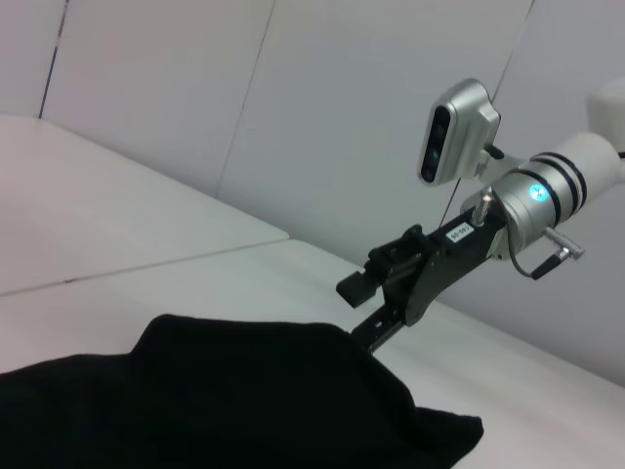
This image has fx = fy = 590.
From the camera's viewpoint, the farther of point column 424, row 318 and point column 175, row 170 is point column 175, row 170.
Measured in 3D, the distance from point column 370, row 27 to point column 551, row 143 is 30.4 cm.
The actual distance between point column 424, row 318 and point column 175, row 170 is close to 50.8 cm.
The distance between the camera and point column 562, row 265 comes out to 82.5 cm.
Between point column 265, row 64 and point column 562, row 265, the distance is 53.2 cm.
